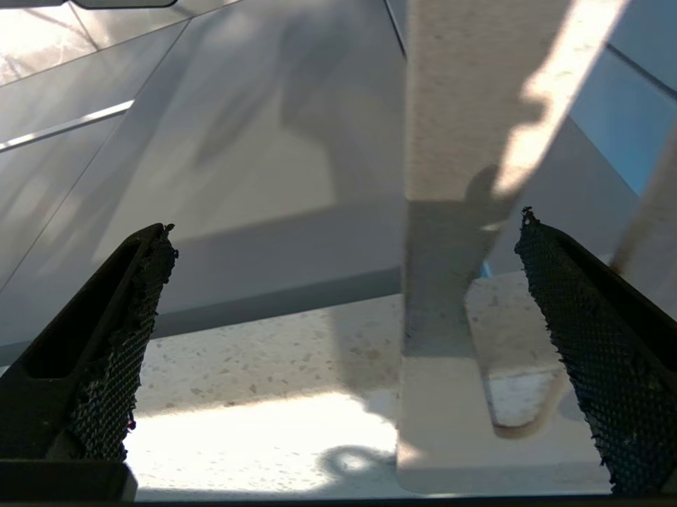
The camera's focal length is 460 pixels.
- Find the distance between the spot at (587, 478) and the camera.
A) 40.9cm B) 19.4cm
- B
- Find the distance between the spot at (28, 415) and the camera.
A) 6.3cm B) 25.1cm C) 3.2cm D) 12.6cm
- A
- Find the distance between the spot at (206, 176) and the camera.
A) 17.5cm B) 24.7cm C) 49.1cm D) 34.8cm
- D
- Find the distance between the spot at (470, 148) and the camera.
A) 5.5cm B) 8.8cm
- B
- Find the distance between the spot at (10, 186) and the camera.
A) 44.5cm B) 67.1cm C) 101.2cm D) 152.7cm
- A
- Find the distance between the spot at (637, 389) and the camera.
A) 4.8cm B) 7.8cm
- B
